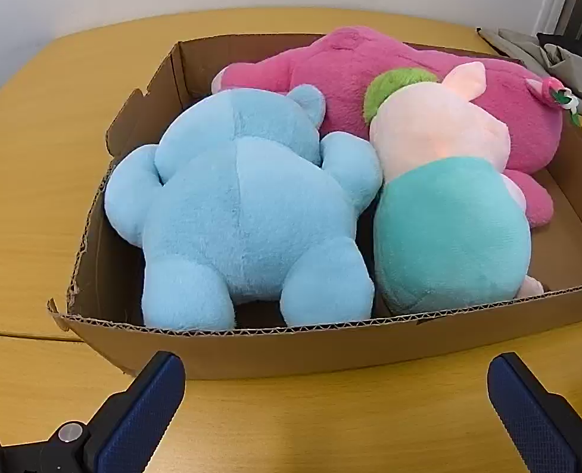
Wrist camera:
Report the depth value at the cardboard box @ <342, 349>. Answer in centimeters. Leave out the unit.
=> 18.0
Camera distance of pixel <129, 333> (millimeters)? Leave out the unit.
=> 152
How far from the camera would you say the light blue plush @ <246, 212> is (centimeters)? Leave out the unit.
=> 17.4
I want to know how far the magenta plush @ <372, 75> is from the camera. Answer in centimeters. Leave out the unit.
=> 27.2
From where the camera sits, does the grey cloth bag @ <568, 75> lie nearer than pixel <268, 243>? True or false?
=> false
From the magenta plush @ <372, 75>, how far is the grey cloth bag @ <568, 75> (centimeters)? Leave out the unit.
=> 53.1
